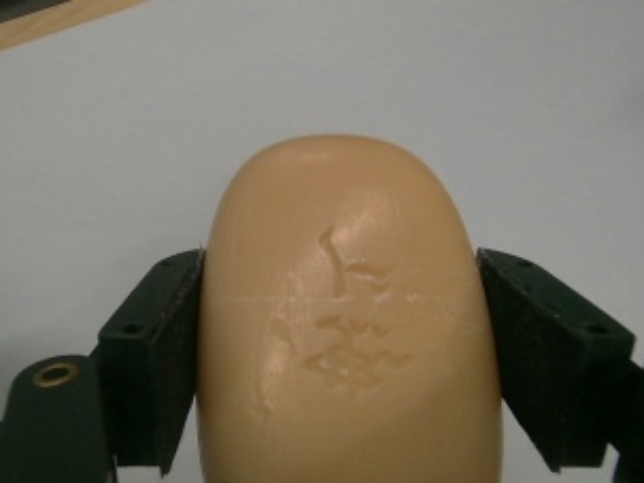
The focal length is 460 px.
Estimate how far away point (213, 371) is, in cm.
7.5
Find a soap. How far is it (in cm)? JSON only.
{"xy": [349, 392], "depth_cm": 6.8}
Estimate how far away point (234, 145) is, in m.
0.264
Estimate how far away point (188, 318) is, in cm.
8.2
